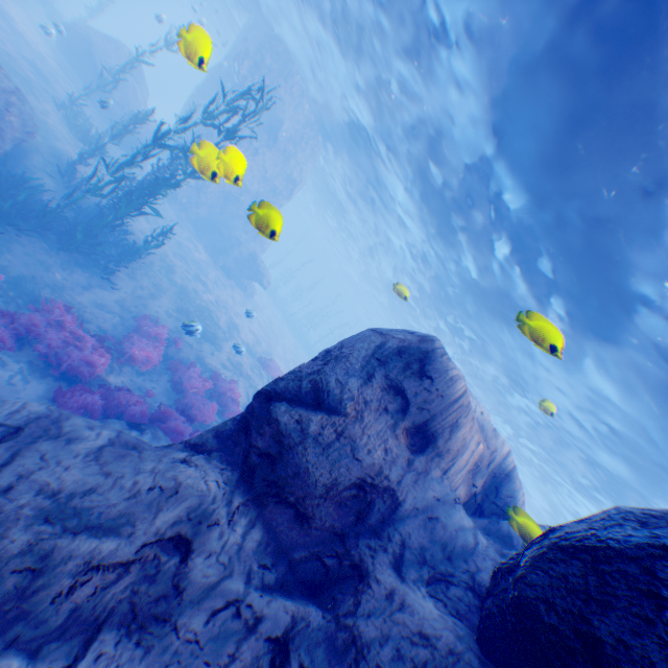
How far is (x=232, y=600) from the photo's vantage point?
152 inches

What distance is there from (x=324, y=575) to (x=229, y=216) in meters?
28.1

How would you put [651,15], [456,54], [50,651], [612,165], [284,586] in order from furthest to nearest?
[456,54] > [612,165] > [651,15] > [284,586] > [50,651]

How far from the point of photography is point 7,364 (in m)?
7.61

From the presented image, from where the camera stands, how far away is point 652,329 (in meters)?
9.66

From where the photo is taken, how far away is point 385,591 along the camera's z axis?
13.4 ft

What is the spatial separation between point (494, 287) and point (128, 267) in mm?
16687

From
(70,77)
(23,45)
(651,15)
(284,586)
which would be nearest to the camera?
(284,586)

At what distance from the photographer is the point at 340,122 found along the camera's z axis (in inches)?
859

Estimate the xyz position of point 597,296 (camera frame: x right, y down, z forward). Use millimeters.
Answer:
(8538, -1200, 10820)

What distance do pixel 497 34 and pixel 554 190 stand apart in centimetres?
435

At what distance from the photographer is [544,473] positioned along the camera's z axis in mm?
27312

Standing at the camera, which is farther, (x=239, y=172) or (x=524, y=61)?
(x=524, y=61)

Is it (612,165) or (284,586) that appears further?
(612,165)

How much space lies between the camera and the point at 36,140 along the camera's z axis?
441 inches

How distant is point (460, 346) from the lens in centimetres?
2717

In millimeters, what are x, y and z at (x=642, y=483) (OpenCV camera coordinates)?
(13866, 6734, 15016)

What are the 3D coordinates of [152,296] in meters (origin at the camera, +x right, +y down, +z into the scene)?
(-7.70, -1.58, 14.21)

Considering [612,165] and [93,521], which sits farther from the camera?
[612,165]

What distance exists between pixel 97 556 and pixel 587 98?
12.0 m

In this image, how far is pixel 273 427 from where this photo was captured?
4617 mm

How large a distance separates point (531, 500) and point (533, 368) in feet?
93.1

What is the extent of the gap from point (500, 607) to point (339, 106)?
23899 mm
